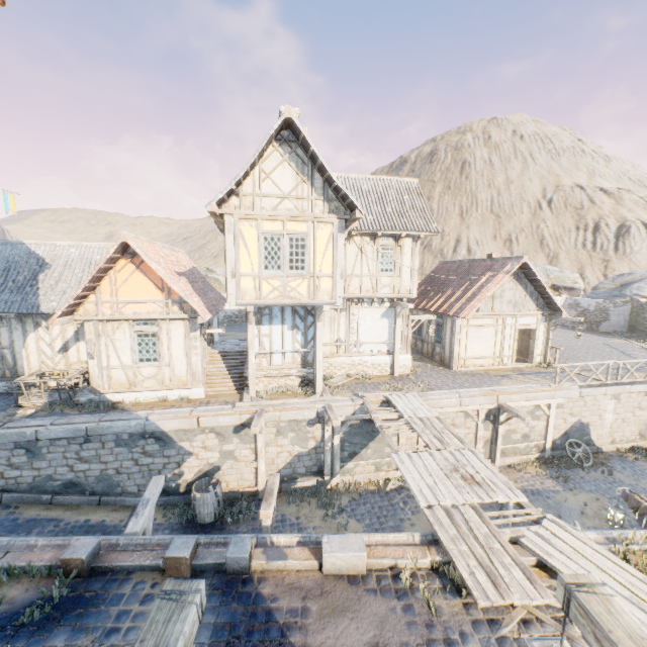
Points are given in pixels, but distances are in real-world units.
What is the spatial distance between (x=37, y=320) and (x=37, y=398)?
134 inches

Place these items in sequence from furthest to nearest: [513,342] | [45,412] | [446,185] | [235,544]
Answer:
[446,185]
[513,342]
[45,412]
[235,544]

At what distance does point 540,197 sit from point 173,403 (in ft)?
256

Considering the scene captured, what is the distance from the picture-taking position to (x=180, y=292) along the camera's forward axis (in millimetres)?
11609

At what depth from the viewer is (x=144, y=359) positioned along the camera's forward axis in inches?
501

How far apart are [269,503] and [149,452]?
6.56 metres

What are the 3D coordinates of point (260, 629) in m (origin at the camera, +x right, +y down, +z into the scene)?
(-0.91, 4.40, 4.66)

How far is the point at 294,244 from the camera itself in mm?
11320

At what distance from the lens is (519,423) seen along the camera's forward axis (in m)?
14.4

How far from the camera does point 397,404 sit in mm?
12133

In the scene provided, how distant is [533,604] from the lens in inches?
191

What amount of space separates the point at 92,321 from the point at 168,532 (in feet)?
26.0

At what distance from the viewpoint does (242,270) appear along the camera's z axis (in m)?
11.1

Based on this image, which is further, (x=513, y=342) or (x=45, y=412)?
(x=513, y=342)

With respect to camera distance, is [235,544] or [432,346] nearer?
[235,544]

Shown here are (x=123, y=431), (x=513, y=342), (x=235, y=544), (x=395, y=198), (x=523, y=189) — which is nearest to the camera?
(x=235, y=544)

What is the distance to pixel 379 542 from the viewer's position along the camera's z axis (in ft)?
20.2

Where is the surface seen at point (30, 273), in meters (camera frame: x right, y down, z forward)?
(-12.98, -2.22, 14.35)

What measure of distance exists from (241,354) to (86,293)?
646 centimetres

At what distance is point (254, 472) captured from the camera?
12258 millimetres

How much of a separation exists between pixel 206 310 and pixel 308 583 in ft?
32.0

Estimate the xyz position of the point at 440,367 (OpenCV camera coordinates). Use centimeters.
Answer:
(628, 237, 1741)

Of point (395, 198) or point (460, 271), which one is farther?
point (460, 271)
